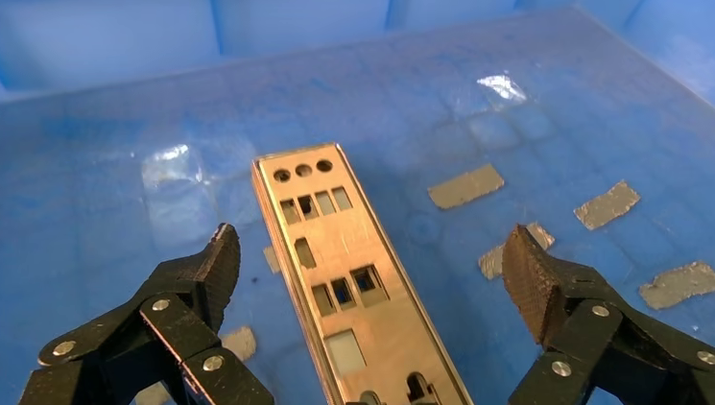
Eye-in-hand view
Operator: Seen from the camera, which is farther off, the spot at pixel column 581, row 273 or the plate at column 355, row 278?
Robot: The plate at column 355, row 278.
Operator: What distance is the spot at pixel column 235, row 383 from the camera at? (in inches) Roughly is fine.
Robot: 3 in.
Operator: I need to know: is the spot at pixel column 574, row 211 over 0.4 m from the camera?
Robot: No.
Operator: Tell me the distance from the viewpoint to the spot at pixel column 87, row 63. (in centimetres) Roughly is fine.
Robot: 25 cm.
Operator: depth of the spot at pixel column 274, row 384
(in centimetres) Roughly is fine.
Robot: 16 cm.
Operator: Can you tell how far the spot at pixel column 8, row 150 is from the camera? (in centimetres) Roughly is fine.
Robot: 22 cm.
